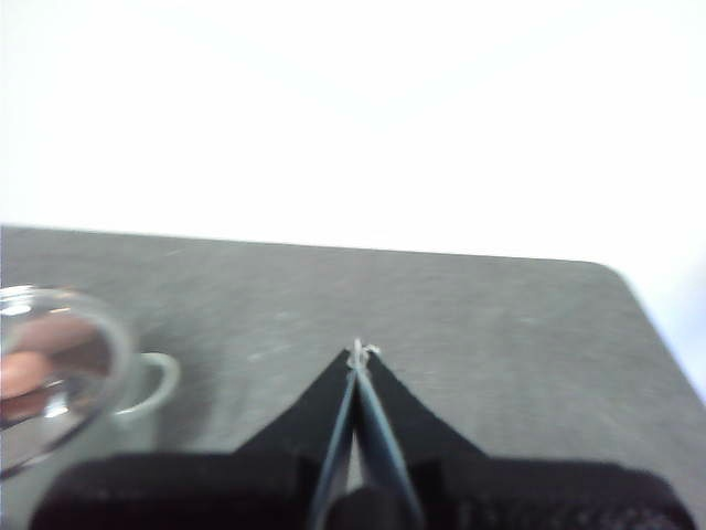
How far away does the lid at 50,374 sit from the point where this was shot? About 0.50 m
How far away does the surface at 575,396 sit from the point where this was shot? About 0.59 m
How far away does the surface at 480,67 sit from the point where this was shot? About 0.67 m
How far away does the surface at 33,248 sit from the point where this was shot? About 0.79 m
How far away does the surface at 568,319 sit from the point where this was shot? About 0.71 m
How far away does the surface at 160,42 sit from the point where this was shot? About 0.68 m
